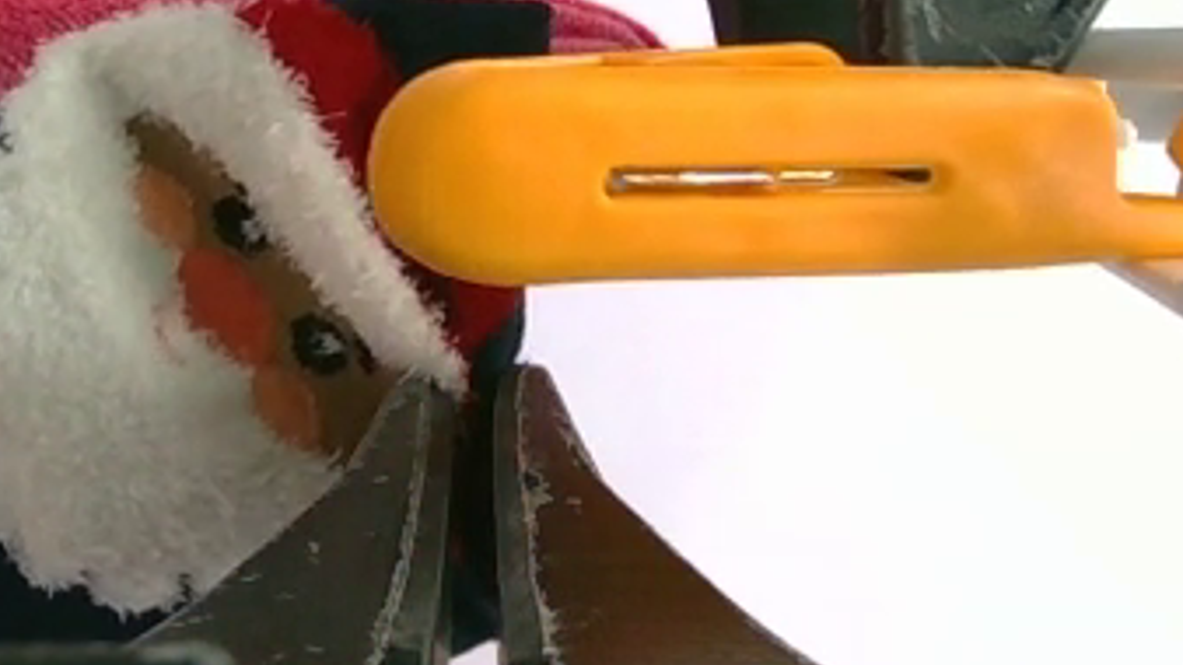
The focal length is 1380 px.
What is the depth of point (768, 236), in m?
0.096
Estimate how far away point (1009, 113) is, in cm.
10.0
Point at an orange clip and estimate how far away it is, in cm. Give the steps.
Location: (743, 159)
Opposite edges: (368, 175), (1117, 149)
Size in the image = sqrt((1117 - 368)**2 + (175 - 149)**2) = 749 px
Physical size ~ 5.6 cm
Distance = focal length * physical size / size in the image = 1380 * 5.6 / 749 = 10.3 cm
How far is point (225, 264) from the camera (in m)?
0.143
